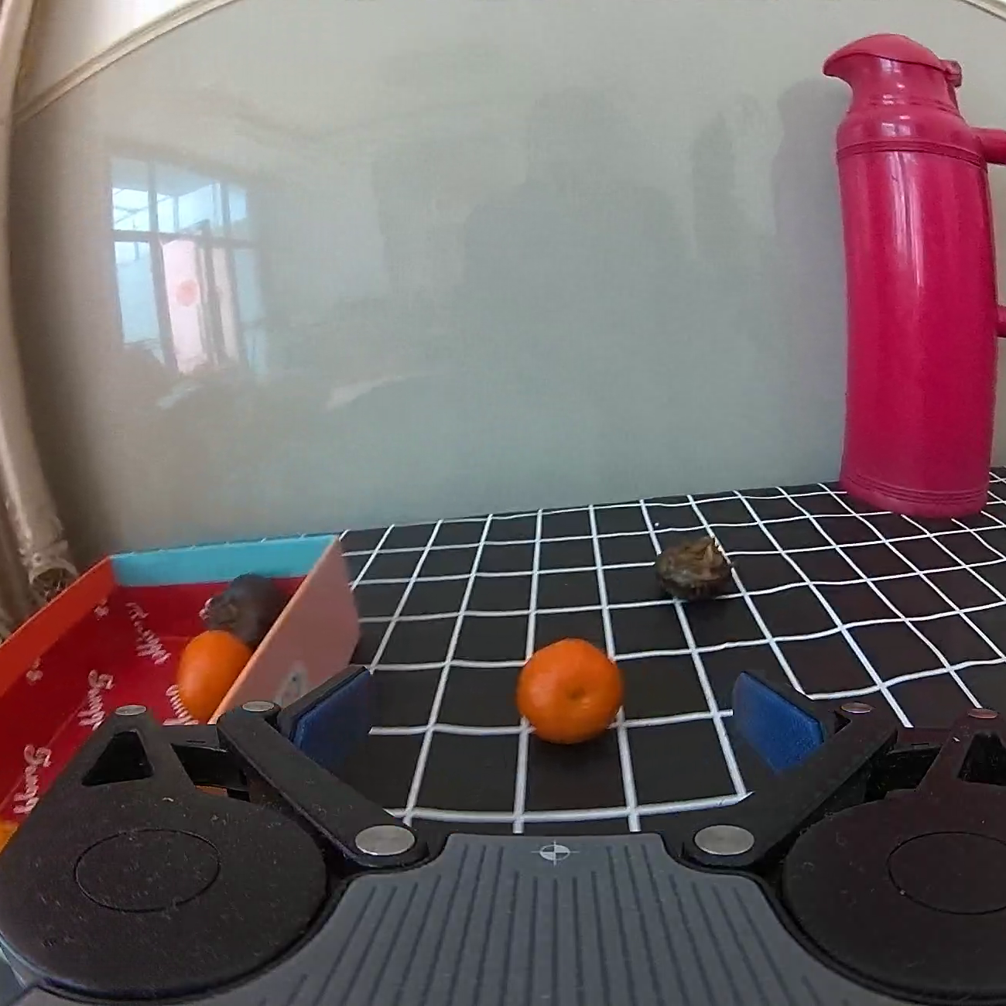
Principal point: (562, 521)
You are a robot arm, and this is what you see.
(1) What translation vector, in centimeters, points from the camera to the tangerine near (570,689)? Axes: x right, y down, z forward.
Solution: (0.5, 5.6, 20.6)
